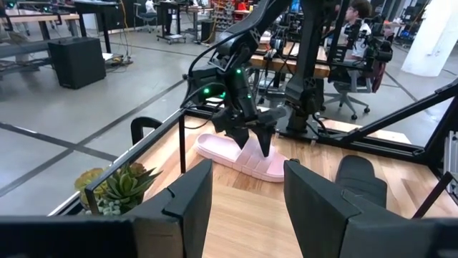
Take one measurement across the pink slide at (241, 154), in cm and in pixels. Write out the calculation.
True size ≈ 7.5 cm
Opposite edges: (236, 170), (247, 140)
Size in pixels = √((247 - 236)² + (170 - 140)²) = 32 px
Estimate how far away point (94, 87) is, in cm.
333.1
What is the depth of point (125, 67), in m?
4.267
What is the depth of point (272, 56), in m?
1.692
